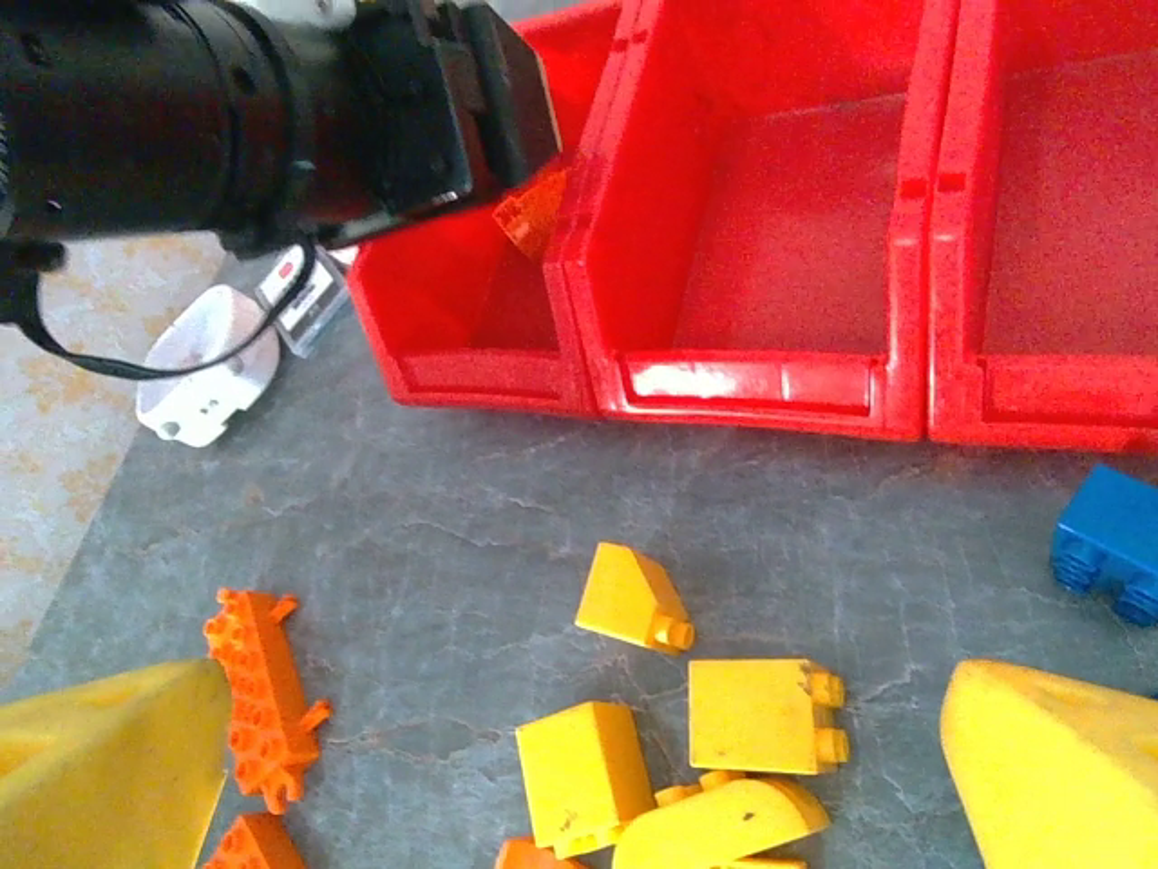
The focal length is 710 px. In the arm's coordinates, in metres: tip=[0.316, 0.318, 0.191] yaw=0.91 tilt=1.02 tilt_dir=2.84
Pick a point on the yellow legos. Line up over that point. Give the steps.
Yellow legos: pixel (760, 712)
Where the gripper would land: (836, 745)
Error right in the picture: about -0.020 m
Error up in the picture: about 0.010 m
Picture right, in the arm's axes = (cos(yaw), sin(yaw)) = (cos(0.91), sin(0.91)) = (0.614, 0.790)
Picture up, in the arm's axes = (-sin(yaw), cos(yaw)) = (-0.790, 0.614)
Move = error right * picture right + error up * picture up = -0.020 * (0.614, 0.790) + 0.010 * (-0.790, 0.614) = (-0.020, -0.010) m
Target = tip + move = (0.316, 0.318) + (-0.020, -0.010) = (0.296, 0.308) m
Distance to move = sqrt((-0.020)^2 + (-0.010)^2) = 0.022 m
Lined up before moving (within 0.02 m)? 0.022 >= 0.02, so no
